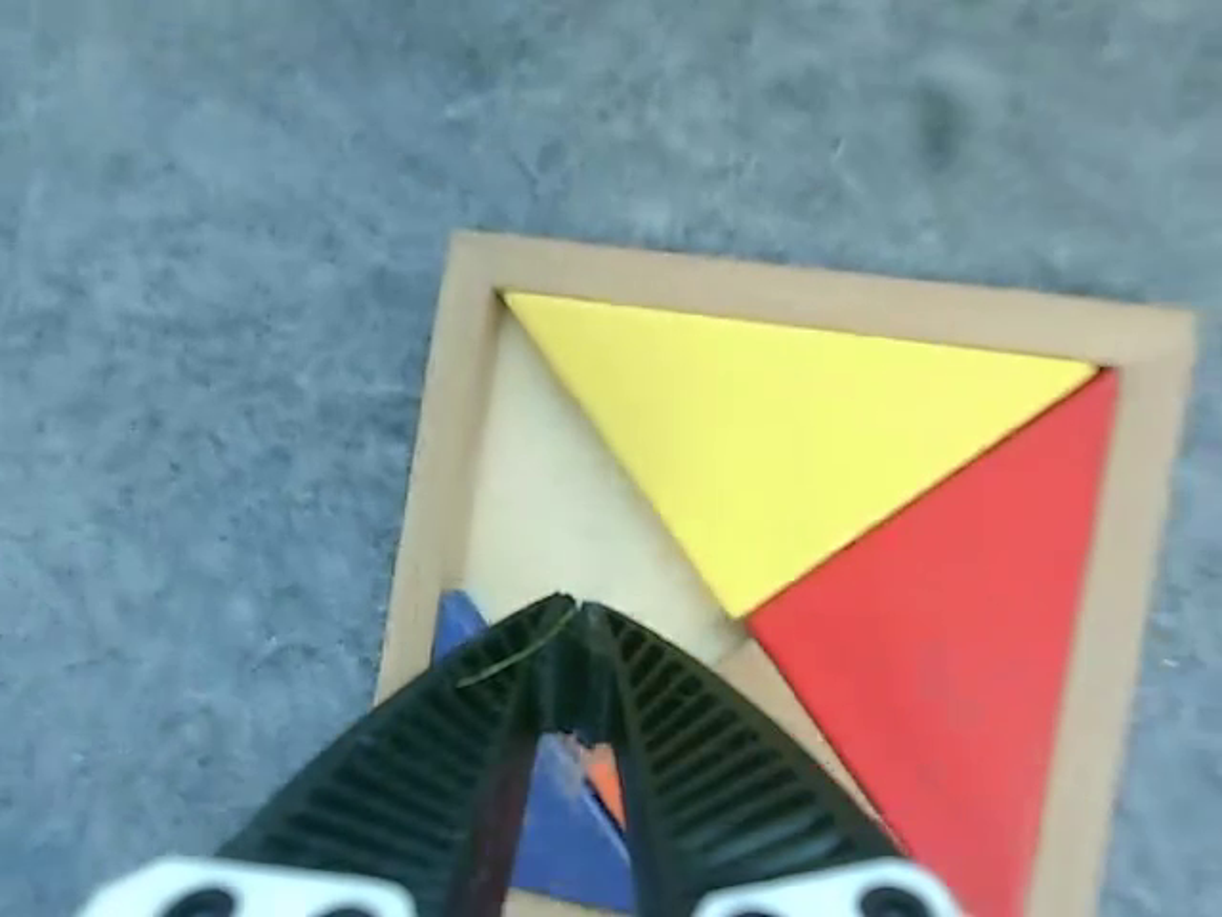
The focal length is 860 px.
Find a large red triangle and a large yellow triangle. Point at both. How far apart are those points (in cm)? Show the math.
Large red triangle: pixel (936, 650), depth ≈ 13.5 cm
Large yellow triangle: pixel (783, 428), depth ≈ 14.0 cm
Offset across the image ≈ 4.1 cm
Depth offset = 14.0 - 13.5 = 0.5 cm
Straight-line distance = sqrt(offset across the image^2 + depth offset^2) = sqrt(4.1^2 + 0.5^2) = 4.1 cm
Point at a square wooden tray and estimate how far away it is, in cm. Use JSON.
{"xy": [438, 413], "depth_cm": 15.1}
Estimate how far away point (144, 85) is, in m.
0.17
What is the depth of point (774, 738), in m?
0.10
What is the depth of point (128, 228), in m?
0.17
